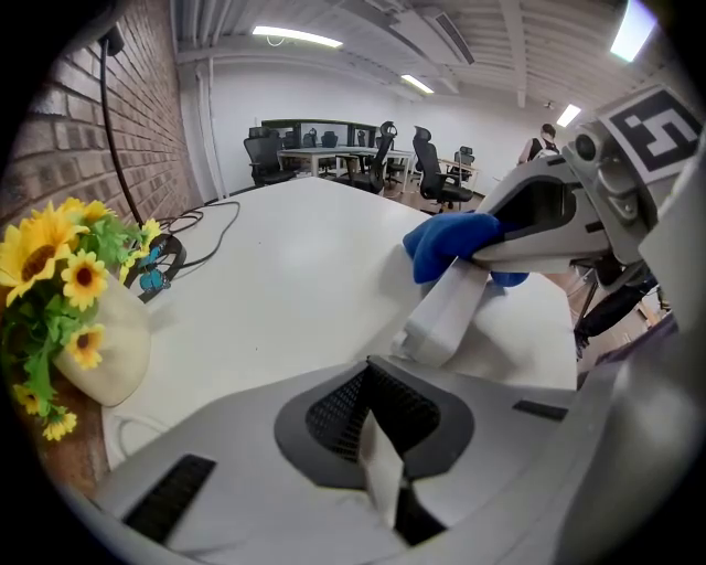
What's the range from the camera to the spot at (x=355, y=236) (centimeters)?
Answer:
24.9 cm
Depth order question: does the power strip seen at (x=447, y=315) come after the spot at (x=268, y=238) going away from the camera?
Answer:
no
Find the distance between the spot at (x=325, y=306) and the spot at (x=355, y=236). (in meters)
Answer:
0.132 m
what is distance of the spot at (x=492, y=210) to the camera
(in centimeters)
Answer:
11.3 cm
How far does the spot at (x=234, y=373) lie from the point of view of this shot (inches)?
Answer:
3.8 in
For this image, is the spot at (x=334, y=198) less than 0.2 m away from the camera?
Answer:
no
